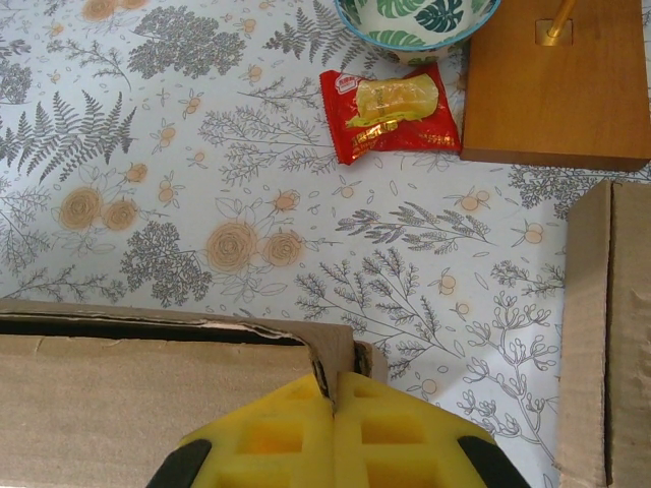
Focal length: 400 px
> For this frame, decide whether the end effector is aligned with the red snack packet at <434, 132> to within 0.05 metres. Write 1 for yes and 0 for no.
0
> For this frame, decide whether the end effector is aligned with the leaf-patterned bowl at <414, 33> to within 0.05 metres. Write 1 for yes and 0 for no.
0
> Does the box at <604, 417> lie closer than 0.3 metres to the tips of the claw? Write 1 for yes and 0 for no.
1
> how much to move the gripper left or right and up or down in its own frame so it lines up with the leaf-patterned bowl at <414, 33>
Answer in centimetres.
right 7.3 centimetres, then up 9.2 centimetres
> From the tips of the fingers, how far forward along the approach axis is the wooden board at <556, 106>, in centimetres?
about 22.3 centimetres
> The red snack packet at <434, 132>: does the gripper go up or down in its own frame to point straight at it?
up
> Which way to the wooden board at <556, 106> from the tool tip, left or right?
right
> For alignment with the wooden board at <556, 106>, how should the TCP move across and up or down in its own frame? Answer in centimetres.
right 16.3 centimetres, then up 4.2 centimetres
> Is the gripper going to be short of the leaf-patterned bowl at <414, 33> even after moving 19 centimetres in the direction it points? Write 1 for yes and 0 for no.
1
